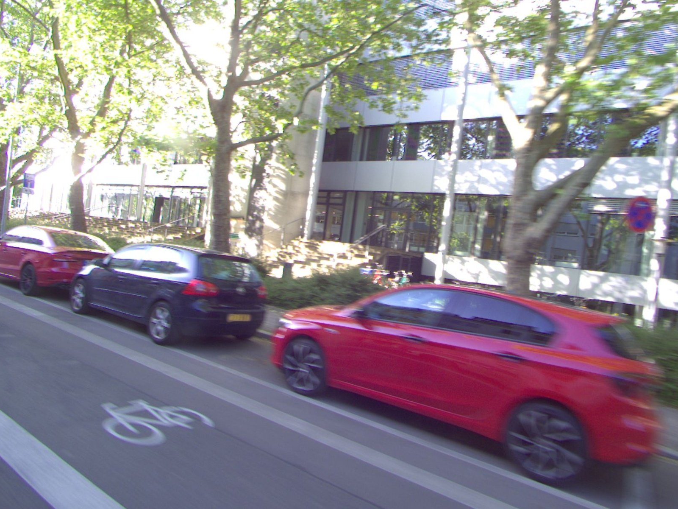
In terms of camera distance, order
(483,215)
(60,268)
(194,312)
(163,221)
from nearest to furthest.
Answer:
(194,312) → (60,268) → (483,215) → (163,221)

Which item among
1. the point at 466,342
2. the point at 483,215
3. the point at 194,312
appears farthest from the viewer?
the point at 483,215

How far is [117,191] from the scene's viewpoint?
40775 mm

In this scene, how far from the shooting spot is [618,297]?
665 inches

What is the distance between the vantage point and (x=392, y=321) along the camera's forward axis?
437 centimetres

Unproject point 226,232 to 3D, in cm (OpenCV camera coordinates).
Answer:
(-340, -64, 1295)

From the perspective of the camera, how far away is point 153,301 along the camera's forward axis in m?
6.45

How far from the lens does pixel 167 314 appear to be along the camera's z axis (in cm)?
626

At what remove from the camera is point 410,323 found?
4.25 m

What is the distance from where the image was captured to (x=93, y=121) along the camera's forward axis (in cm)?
1790

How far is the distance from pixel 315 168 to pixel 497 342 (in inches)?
745

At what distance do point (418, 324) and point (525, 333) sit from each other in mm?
1068

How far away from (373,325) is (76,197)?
1789 centimetres

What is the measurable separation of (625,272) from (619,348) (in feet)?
55.3

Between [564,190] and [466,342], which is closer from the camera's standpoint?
[466,342]

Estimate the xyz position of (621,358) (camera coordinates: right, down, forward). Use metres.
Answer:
(2.33, 0.82, 3.29)

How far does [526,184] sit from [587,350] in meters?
5.40

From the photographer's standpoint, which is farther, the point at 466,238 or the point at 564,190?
the point at 466,238

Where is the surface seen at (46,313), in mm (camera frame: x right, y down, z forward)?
(-5057, 989, 7552)

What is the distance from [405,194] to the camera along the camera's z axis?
81.7 ft

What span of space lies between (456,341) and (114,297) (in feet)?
19.0

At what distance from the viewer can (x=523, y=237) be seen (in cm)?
798

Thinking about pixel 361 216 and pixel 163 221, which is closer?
pixel 361 216
